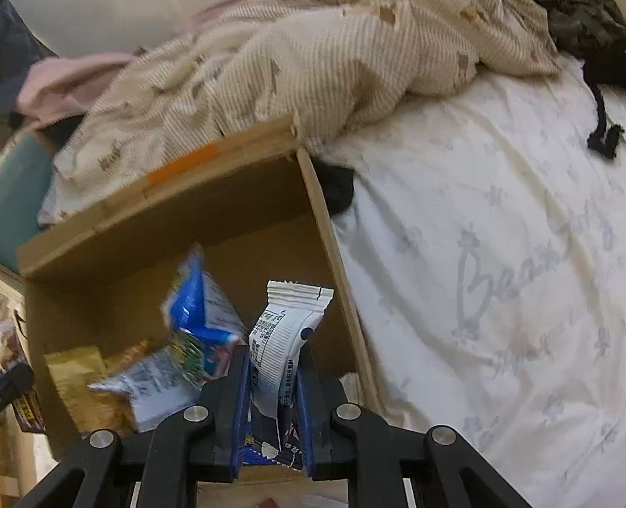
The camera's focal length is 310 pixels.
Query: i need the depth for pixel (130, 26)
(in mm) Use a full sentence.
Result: From where the picture was taken, pixel (130, 26) is about 981 mm away.
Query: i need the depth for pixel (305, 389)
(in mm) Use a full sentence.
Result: From where the picture was taken, pixel (305, 389) is about 85 mm away.
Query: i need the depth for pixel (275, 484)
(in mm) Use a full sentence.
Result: From where the picture was taken, pixel (275, 484) is about 200 mm away.
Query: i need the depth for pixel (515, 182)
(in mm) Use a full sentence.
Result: From where the picture was taken, pixel (515, 182) is about 277 mm away.
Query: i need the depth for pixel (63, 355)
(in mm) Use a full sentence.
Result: From where the picture was taken, pixel (63, 355) is about 183 mm away.
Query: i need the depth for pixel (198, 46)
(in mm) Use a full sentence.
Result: From where the picture was taken, pixel (198, 46) is about 466 mm away.
